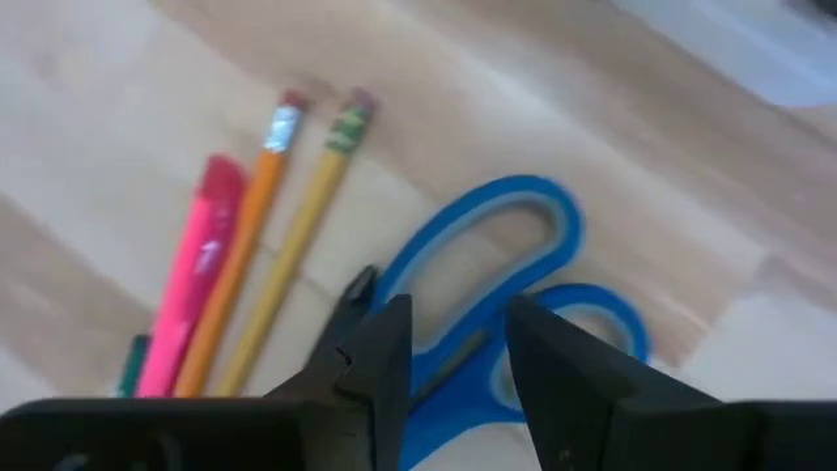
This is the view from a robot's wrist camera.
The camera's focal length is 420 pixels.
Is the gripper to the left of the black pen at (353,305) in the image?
No.
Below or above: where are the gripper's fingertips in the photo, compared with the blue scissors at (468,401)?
Above.
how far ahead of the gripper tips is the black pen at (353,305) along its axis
Approx. 0.022 meters.
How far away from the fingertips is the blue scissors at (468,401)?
Approx. 0.035 meters.
